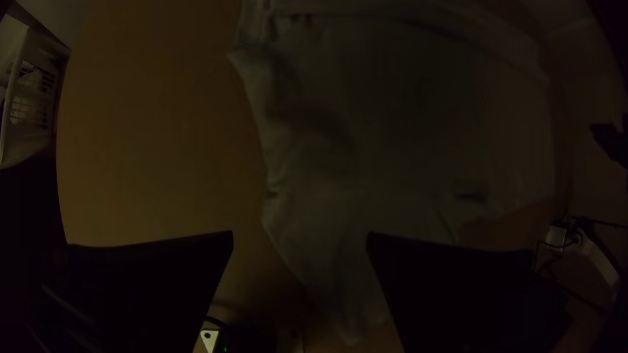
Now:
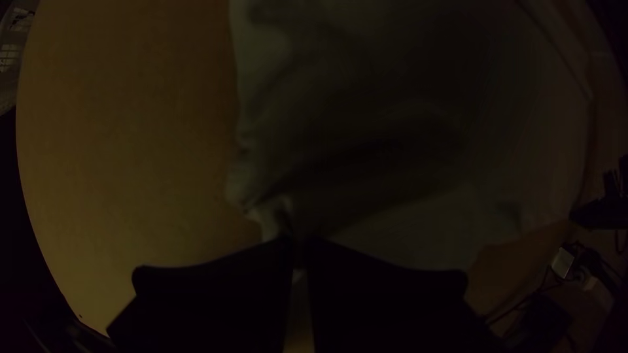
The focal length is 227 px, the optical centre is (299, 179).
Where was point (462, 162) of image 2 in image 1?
[411, 181]
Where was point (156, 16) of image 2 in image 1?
[198, 109]
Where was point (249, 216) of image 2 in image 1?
[278, 236]
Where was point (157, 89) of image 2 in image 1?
[210, 161]
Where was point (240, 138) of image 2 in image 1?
[269, 189]
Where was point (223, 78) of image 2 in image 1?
[253, 153]
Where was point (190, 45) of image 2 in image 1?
[229, 132]
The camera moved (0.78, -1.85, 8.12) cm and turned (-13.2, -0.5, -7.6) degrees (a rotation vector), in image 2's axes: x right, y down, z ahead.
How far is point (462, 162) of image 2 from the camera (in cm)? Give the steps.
Match in image 1: (411, 181)
Lens distortion: too large to triangulate
Depth ≈ 12.0 cm
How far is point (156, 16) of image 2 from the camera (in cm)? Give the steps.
Match in image 1: (198, 109)
Lens distortion: too large to triangulate
Depth ≈ 9.1 cm
